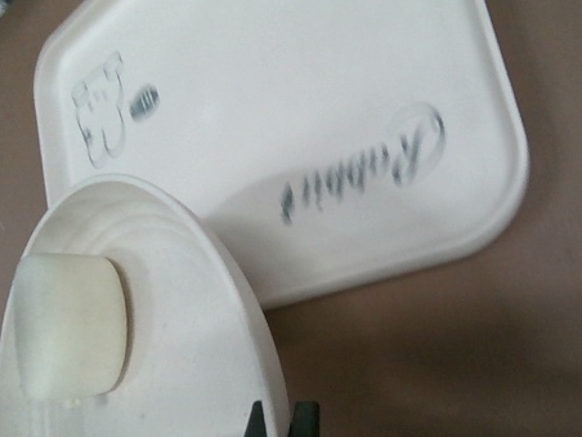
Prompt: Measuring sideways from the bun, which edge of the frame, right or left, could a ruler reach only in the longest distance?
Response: Right.

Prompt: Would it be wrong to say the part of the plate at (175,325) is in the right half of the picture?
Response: Yes.

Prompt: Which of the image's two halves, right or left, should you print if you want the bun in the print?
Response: Left.

